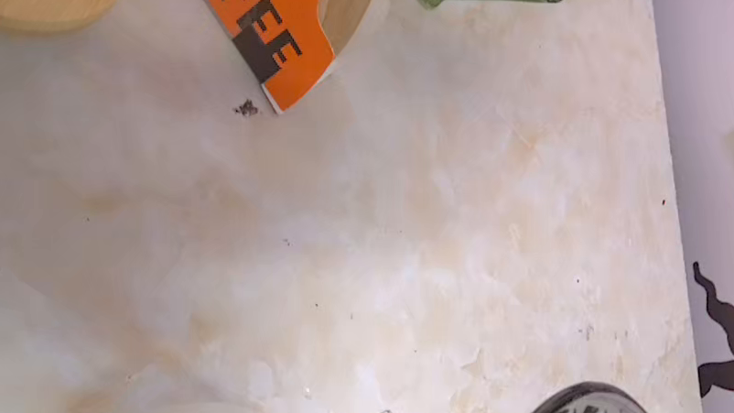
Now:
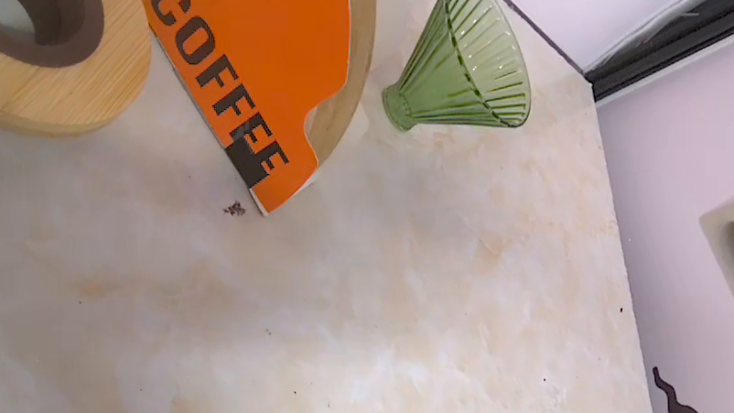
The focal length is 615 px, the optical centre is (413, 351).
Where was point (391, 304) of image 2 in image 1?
[417, 206]
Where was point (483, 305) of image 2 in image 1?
[515, 203]
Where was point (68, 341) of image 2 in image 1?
[78, 261]
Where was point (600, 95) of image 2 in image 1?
out of view
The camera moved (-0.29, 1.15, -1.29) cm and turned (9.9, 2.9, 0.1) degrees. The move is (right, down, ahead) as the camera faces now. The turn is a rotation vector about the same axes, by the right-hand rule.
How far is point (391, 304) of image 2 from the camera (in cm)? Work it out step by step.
In image 1: (417, 206)
Lens distortion: small, but non-square pixels can throw off triangulation
Estimated depth ≈ 38.8 cm
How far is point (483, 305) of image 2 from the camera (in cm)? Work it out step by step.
In image 1: (515, 203)
Lens distortion: small, but non-square pixels can throw off triangulation
Estimated depth ≈ 47.5 cm
